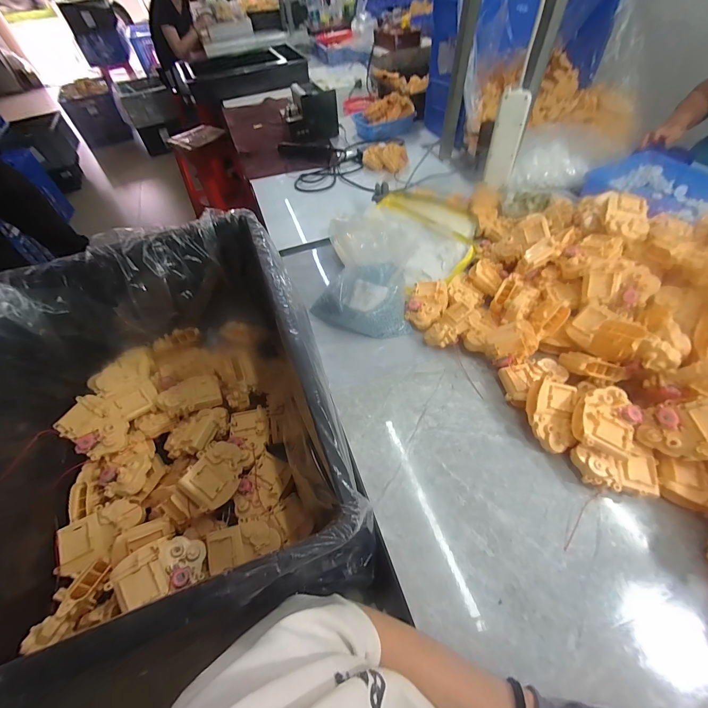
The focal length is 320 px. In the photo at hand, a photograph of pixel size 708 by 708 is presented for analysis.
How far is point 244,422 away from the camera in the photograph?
0.551m

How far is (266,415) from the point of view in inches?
21.58

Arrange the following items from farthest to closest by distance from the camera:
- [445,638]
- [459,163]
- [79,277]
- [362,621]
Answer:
[459,163] → [79,277] → [445,638] → [362,621]

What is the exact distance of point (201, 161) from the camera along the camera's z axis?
2.004 m

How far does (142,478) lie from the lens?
470 mm

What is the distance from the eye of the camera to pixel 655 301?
519 millimetres

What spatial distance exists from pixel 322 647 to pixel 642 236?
749 mm

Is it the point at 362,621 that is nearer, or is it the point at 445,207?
the point at 362,621

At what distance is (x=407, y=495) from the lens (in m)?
0.448

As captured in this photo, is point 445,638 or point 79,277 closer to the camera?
point 445,638

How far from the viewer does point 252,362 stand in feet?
1.987

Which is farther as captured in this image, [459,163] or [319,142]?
[319,142]

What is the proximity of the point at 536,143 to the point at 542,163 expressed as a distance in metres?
0.052

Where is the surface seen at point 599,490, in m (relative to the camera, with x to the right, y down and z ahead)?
(0.334, 0.185, 0.436)

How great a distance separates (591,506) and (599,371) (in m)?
0.192

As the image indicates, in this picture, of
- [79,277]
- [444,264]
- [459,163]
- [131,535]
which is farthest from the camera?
[459,163]

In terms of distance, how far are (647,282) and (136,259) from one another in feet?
2.669

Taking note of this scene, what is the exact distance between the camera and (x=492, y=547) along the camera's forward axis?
16.03 inches

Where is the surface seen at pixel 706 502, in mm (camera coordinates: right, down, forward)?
(432, 182, 394)

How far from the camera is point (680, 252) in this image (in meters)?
0.503

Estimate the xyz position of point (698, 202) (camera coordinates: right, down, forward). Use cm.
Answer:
(84.1, -37.0, 78.5)

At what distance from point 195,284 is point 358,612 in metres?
0.554

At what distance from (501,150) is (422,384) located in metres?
0.581
